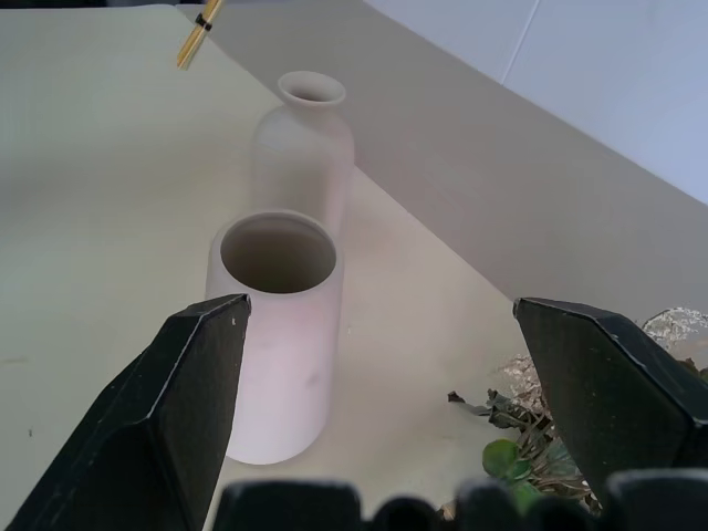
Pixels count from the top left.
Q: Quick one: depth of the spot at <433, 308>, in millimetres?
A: 373 millimetres
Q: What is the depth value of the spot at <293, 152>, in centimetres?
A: 29.8 centimetres
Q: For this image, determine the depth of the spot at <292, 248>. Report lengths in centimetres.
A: 21.5 centimetres
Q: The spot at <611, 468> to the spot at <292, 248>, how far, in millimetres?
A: 166 millimetres
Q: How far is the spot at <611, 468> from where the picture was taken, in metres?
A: 0.071 metres
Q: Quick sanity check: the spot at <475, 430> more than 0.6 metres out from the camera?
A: Nope
